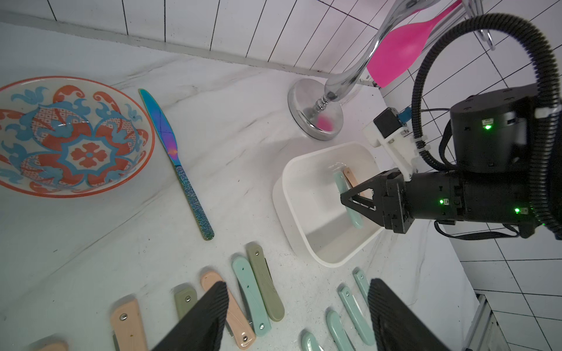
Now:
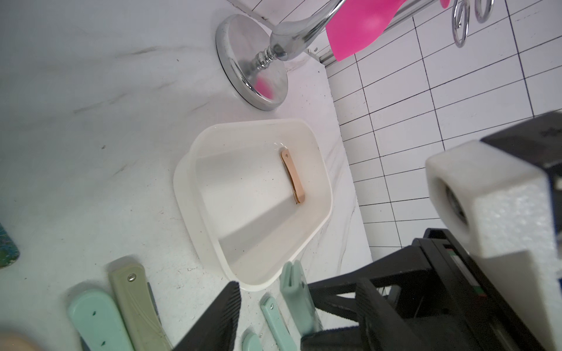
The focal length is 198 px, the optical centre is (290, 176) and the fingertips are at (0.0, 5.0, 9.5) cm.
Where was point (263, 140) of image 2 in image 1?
[327, 163]
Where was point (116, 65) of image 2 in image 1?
[239, 135]
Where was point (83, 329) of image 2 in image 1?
[239, 276]
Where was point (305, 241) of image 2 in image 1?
[370, 237]
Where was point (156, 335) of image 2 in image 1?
[272, 289]
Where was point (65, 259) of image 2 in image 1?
[228, 239]
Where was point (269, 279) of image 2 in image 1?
[341, 260]
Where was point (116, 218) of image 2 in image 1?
[246, 219]
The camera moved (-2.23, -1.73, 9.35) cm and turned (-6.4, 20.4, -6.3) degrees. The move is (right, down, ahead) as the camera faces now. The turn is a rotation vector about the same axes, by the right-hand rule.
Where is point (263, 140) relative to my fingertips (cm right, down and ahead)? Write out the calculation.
In image 1: (327, 163)
Lens distortion: small
With the camera's turn undone = (327, 163) rotated by (6.4, -20.4, 6.3) degrees = (258, 141)
Disparity in x = 258 - 263 = -5 px, too small to triangulate
Estimated depth ~ 32.6 cm
Right of the camera ~ -4.5 cm
Down from the camera ~ -5.6 cm
Offset = (right, down, depth) - fingertips = (-4.5, -5.6, 32.6) - (0.0, 5.0, 9.5) = (-4.5, -10.6, 23.1) cm
Between the fingers? no
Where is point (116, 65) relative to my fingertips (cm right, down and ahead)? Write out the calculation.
In image 1: (239, 135)
Lens distortion: small
With the camera's turn undone = (239, 135) rotated by (6.4, -20.4, 6.3) degrees = (156, 90)
Disparity in x = 156 - 116 = 40 px
Pixels from centre = 156 - 290 = -134 px
Depth = (focal length * move right - pixels from centre * move ahead) / disparity = (198 * (-2.23) - (-134) * 9.35) / 40 = (-441.54 - (-1252.9)) / 40 = 811.36 / 40 = 20.3 cm
Right of the camera ~ -18.0 cm
Down from the camera ~ -10.8 cm
Offset = (right, down, depth) - fingertips = (-18.0, -10.8, 20.3) - (0.0, 5.0, 9.5) = (-18.0, -15.8, 10.8) cm
Between the fingers? no
